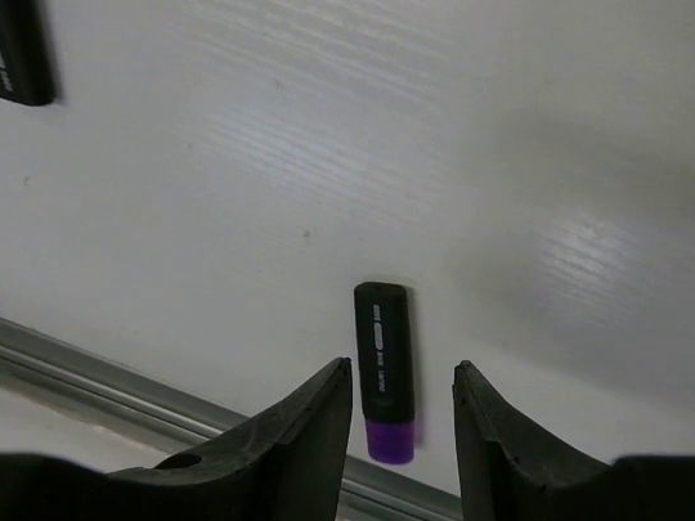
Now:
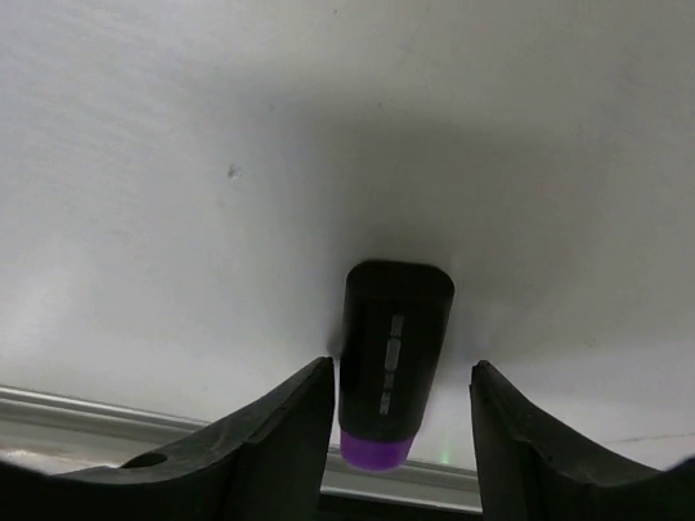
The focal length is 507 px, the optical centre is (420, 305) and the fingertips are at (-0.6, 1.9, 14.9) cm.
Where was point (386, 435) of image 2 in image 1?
[389, 413]
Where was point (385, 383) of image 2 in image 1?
[378, 362]
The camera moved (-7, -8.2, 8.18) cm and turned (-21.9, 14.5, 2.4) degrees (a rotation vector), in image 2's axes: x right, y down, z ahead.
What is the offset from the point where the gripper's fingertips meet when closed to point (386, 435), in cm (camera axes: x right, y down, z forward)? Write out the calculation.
In image 1: (389, 413)
Lens distortion: small
Corrected for the turn = (389, 413) rotated by (21.9, -14.5, -2.4) degrees = (255, 220)
Parallax in y = 220 - 435 = -215 px
Pixels from centre = 220 - 305 = -85 px
Depth = (focal length * move down - pixels from centre * move ahead) / parallax = (507 * (-8.2) - (-85) * 8.18) / (-215) = (-4157.4 - (-695.3)) / (-215) = -3462.1 / (-215) = 16.1 cm
Right of the camera = (x - centre x) * depth / focal length = (386 - 420) * 16.1 / 507 = -1.1 cm
Down from the camera = (y - centre y) * depth / focal length = (435 - 305) * 16.1 / 507 = 4.1 cm
From the fingertips = (right, down, depth) - fingertips = (-1.1, 4.1, 16.1) - (-0.6, 1.9, 14.9) = (-0.5, 2.2, 1.2) cm
Between the fingers? no
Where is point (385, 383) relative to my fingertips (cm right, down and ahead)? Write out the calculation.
In image 1: (378, 362)
Lens distortion: small
Corrected for the turn = (378, 362) rotated by (21.9, -14.5, -2.4) degrees = (236, 166)
Parallax in y = 166 - 383 = -217 px
Pixels from centre = 166 - 305 = -139 px
Depth = (focal length * move down - pixels from centre * move ahead) / parallax = (507 * (-8.2) - (-139) * 8.18) / (-217) = (-4157.4 - (-1137.02)) / (-217) = -3020.38 / (-217) = 13.9 cm
Right of the camera = (x - centre x) * depth / focal length = (385 - 420) * 13.9 / 507 = -1.0 cm
Down from the camera = (y - centre y) * depth / focal length = (383 - 305) * 13.9 / 507 = 2.1 cm
From the fingertips = (right, down, depth) - fingertips = (-1.0, 2.1, 13.9) - (-0.6, 1.9, 14.9) = (-0.4, 0.2, -1.0) cm
Between the fingers? yes
